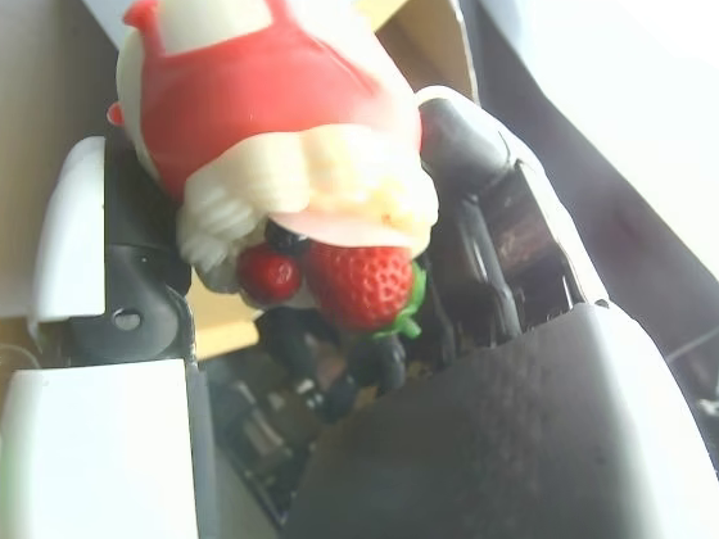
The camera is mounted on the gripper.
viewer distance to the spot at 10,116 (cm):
31
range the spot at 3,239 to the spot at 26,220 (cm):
3
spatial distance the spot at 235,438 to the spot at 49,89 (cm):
244
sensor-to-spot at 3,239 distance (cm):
39
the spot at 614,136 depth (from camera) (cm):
46
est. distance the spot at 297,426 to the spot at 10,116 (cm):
221
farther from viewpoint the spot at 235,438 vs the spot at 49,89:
spot at 235,438
